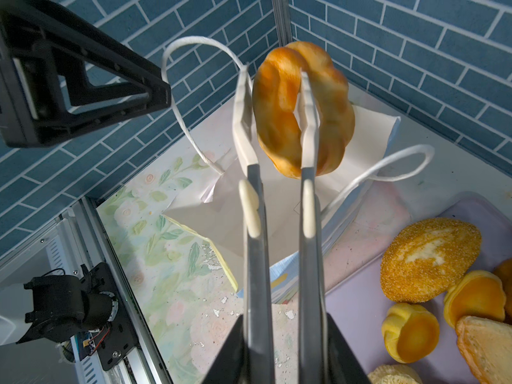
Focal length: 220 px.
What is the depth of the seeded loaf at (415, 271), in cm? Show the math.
Real size ≈ 16.3 cm
Opposite edges: (392, 300), (459, 220)
Size in pixels = √((459 - 392)² + (300 - 220)²) = 104 px
Distance from the camera = focal length × real size / size in pixels = 220 × 16.3 / 104 = 34.5 cm
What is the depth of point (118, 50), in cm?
16.2
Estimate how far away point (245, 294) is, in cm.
7.4
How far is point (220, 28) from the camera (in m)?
0.570
